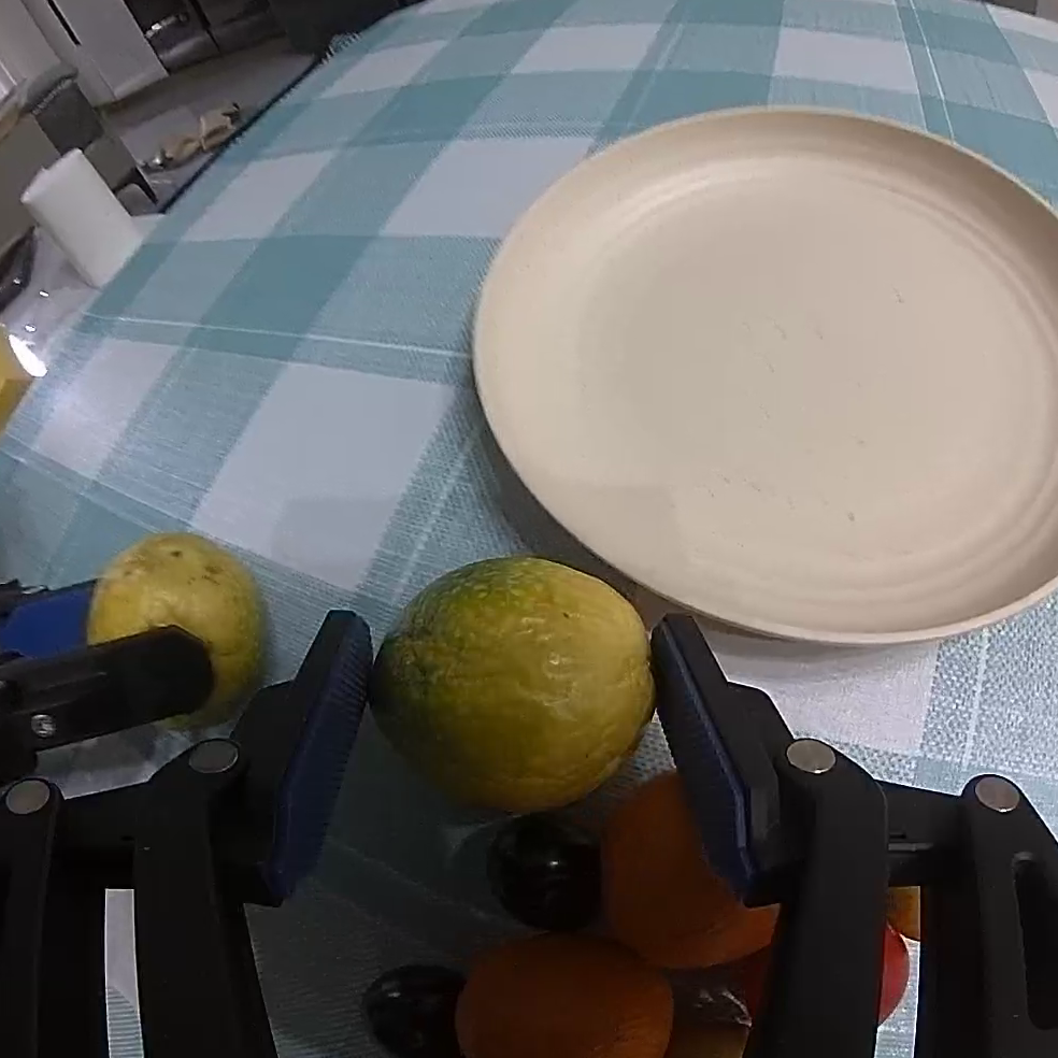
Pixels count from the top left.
* **the greener fruit seen at (511, 683) breadth:** 4 cm
* **the greener fruit seen at (511, 683) depth (from camera):** 9 cm
* **the plate seen at (810, 368) observed depth:** 17 cm
* **depth reading for the yellow fruit seen at (170, 581):** 13 cm
